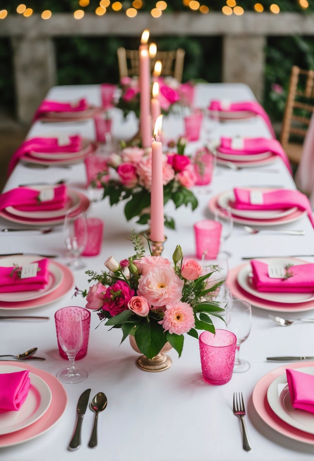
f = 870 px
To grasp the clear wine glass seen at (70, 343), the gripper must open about five centimetres.
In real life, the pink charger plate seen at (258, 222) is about twenty-eight centimetres long.
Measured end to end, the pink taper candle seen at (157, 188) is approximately thirty centimetres.
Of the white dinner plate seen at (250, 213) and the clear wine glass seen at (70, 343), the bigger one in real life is the white dinner plate.
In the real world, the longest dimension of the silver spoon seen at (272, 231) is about nineteen centimetres.
